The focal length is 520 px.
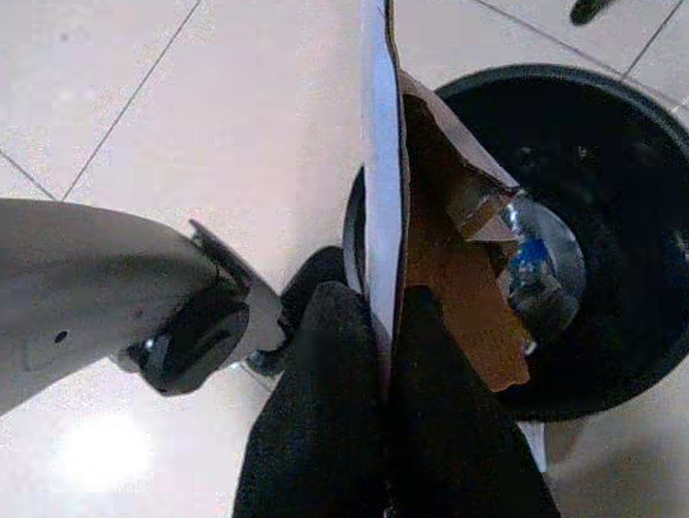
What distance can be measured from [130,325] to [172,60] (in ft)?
1.903

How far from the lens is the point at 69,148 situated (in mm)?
753

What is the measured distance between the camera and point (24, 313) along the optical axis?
7.32 inches

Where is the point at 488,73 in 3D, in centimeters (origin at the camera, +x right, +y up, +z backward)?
(10.1, 13.1, -36.4)

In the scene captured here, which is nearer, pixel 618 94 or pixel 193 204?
pixel 618 94

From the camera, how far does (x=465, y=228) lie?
0.135 m

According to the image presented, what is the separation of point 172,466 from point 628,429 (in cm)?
52.5

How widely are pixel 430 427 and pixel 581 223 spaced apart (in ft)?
1.728

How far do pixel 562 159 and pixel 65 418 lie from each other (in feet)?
2.231

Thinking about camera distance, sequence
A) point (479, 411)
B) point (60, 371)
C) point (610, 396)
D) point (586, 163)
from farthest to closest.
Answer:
point (586, 163) → point (610, 396) → point (60, 371) → point (479, 411)

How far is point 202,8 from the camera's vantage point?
726 mm

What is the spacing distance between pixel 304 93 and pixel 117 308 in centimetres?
49.2

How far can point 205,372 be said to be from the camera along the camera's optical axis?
33.3cm

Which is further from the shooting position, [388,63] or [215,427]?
[215,427]

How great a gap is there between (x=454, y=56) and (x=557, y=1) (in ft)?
0.428

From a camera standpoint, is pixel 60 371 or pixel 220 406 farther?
pixel 220 406

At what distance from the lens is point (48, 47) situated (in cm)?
79.0

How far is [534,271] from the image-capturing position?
54.0cm

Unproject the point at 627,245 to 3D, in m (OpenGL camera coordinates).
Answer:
(0.254, 0.013, -0.466)

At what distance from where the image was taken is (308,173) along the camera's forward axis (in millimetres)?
653

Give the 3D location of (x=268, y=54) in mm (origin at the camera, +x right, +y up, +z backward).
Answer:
(-102, 274, -690)

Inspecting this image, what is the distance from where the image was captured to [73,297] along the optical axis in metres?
0.208

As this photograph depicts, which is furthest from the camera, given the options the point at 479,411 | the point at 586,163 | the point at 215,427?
the point at 215,427
